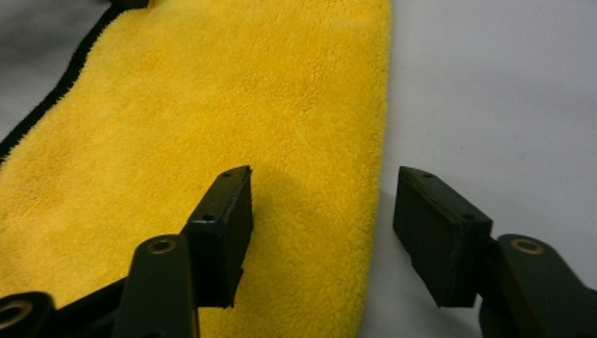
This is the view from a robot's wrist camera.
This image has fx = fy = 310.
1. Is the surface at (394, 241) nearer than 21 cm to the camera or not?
yes
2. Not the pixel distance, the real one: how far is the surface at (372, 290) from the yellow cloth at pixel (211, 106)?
8.7 cm
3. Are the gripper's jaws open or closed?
The jaws are open, with a wide gap between them.
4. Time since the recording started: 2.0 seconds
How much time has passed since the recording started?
2.0 seconds
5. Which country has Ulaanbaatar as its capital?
Ulaanbaatar is the capital of Mongolia.
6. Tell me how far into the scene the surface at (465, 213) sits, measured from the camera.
6.7 cm
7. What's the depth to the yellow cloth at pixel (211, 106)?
11.7 cm
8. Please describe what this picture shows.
A black two-jaw gripper is held over a fluffy yellow cloth with a dark border on one side, lying on a plain pale grey surface.
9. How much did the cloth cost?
The photo doesn't show what the cloth cost, so I can't tell.
